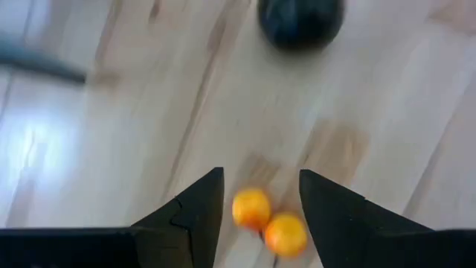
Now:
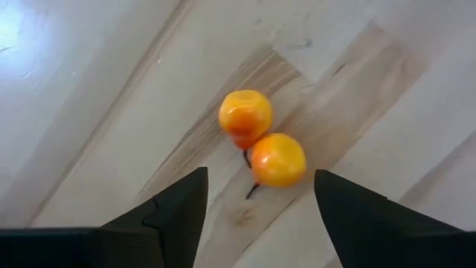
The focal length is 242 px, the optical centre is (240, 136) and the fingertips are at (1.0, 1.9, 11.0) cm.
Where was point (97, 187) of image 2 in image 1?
out of view
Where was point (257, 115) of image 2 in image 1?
[259, 210]
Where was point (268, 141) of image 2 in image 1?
[273, 224]
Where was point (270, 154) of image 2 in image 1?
[278, 235]
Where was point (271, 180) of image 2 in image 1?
[284, 254]
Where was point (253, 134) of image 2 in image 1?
[262, 223]
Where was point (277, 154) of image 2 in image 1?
[282, 234]
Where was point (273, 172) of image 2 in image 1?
[283, 247]
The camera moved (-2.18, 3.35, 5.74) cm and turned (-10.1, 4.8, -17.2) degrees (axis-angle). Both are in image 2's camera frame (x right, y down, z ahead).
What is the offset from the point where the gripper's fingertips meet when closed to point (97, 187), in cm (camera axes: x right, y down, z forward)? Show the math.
Match in image 1: out of view, so can't triangulate
Depth by eye ≈ 17.9 cm
Right of the camera = (x - centre x) × depth / focal length = (97 - 240) × 17.9 / 242 = -10.6 cm
Down from the camera = (y - centre y) × depth / focal length = (187 - 136) × 17.9 / 242 = 3.8 cm
Offset = (right, down, depth) - fingertips = (-10.6, 3.8, 17.9) - (1.0, 1.9, 11.0) = (-11.6, 1.9, 6.9) cm
Between the fingers? no
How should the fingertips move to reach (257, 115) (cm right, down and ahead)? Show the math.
Match in image 1: (259, 210)
Lens distortion: small
With the camera's turn undone = (259, 210) rotated by (10.1, -4.8, 17.2) degrees = (223, 165)
Parallax in y = 165 - 115 = 50 px
Pixels from centre = 165 - 136 = 29 px
Depth = (focal length × move down - pixels from centre × move ahead) / parallax = (242 × 3.35 - 29 × 5.74) / 50 = (810.7 - 166.46) / 50 = 644.24 / 50 = 12.9 cm
Right of the camera = (x - centre x) × depth / focal length = (257 - 240) × 12.9 / 242 = 0.9 cm
Down from the camera = (y - centre y) × depth / focal length = (115 - 136) × 12.9 / 242 = -1.1 cm
Offset = (right, down, depth) - fingertips = (0.9, -1.1, 12.9) - (1.0, 1.9, 11.0) = (-0.1, -3.0, 1.9) cm
Between the fingers? no
